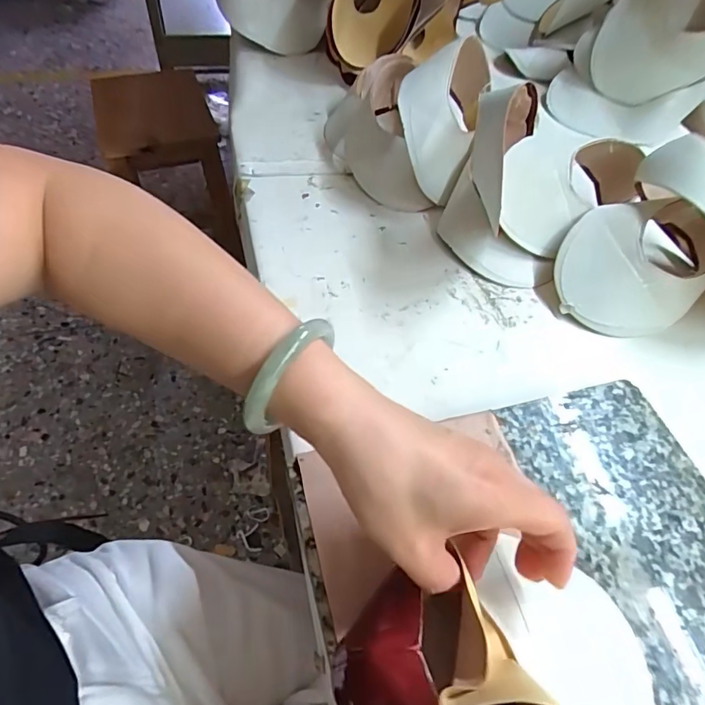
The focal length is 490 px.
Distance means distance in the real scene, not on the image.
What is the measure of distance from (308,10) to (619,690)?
0.85 m

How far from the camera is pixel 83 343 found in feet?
4.18

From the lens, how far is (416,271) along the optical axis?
0.48m

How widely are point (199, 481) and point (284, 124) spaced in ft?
2.49

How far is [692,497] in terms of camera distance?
0.34m

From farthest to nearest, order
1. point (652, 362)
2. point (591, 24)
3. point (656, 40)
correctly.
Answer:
1. point (591, 24)
2. point (656, 40)
3. point (652, 362)

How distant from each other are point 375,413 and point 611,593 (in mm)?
195

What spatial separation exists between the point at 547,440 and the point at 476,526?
156 millimetres

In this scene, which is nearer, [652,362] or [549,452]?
[549,452]

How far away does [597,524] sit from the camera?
1.046 feet

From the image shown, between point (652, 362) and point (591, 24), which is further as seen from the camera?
point (591, 24)

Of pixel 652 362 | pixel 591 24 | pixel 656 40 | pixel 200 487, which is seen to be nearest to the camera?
pixel 652 362

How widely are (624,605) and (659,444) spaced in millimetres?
123

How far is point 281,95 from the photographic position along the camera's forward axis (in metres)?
0.67

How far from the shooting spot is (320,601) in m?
0.28

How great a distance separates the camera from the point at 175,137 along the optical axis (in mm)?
1065

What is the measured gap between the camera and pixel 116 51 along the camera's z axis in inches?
92.90

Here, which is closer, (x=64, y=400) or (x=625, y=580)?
(x=625, y=580)

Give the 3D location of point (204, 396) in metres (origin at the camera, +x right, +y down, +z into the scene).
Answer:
(-0.359, 0.106, 1.189)

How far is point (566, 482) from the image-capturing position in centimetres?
33.6

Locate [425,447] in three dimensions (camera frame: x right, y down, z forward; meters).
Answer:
(0.034, 0.044, 0.226)

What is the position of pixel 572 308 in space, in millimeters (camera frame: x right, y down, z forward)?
(203, -41, 454)

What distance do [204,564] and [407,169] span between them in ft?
1.44
